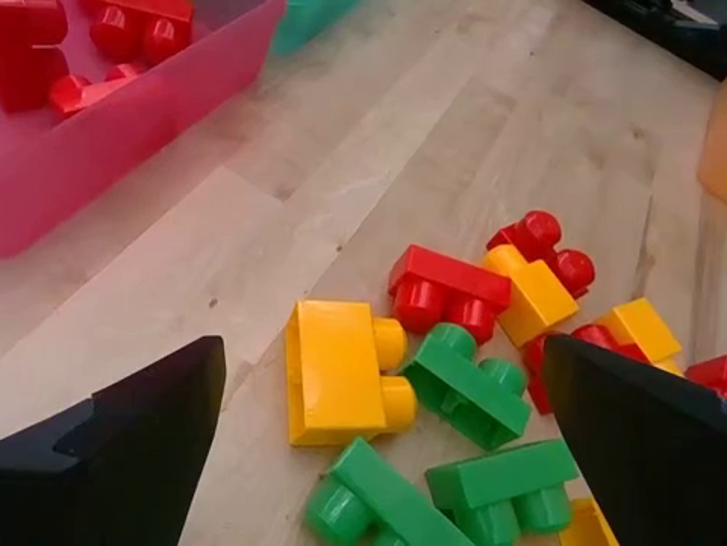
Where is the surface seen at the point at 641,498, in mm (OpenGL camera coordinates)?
(43, -35, -77)

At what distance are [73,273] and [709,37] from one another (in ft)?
2.395

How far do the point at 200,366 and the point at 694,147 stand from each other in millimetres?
575

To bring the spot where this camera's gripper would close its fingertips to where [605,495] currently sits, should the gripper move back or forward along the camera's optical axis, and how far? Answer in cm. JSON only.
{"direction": "back", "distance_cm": 2.3}

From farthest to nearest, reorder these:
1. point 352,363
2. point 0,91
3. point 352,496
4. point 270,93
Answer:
point 270,93 → point 0,91 → point 352,363 → point 352,496

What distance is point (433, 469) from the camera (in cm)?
24.5

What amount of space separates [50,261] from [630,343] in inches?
13.03

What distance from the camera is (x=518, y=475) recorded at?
23.0cm

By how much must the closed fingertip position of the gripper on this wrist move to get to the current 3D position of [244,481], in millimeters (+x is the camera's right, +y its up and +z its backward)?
(-58, -75, -110)

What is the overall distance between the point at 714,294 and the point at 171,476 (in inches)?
17.34

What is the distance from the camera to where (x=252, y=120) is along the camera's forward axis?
0.341 meters

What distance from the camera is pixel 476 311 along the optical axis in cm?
27.9

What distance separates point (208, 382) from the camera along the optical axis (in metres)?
0.096

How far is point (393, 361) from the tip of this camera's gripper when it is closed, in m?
0.145

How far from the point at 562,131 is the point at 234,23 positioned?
1.016ft

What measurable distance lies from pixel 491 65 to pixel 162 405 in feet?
1.584

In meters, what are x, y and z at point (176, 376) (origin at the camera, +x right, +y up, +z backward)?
(-0.033, -0.018, -0.084)

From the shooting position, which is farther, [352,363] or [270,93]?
[270,93]

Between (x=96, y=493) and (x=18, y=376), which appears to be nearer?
(x=96, y=493)

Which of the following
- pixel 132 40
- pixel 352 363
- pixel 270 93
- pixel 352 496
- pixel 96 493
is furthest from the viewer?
pixel 270 93

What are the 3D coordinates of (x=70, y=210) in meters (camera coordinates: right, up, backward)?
(-0.159, 0.034, -0.255)

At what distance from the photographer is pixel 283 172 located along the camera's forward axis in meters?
0.325

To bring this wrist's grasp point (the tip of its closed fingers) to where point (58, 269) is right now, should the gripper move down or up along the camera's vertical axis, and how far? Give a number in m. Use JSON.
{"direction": "up", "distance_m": 0.022}

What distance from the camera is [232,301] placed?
10.43 inches

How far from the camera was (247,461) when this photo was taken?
0.225 metres

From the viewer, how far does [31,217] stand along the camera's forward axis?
227 mm

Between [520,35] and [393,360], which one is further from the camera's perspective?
[520,35]
